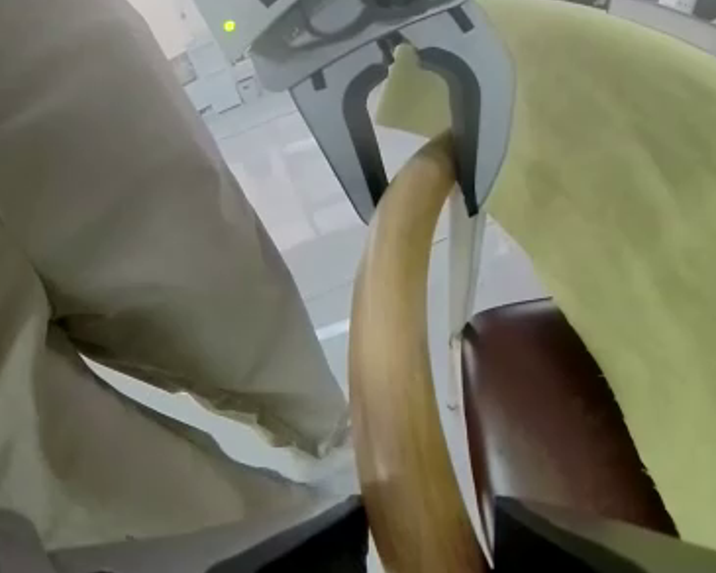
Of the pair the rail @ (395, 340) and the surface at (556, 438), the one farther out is the surface at (556, 438).
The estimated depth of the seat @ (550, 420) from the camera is 15.9 cm.
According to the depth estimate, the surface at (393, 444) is 8.3 cm from the camera.
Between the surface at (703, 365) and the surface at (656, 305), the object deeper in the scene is the surface at (656, 305).
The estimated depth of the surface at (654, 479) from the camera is 10.7 cm.
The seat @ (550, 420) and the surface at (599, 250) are 13.1 cm apart.
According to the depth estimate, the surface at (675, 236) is 10.8 cm from the camera.
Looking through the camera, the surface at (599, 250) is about 17.3 cm away.
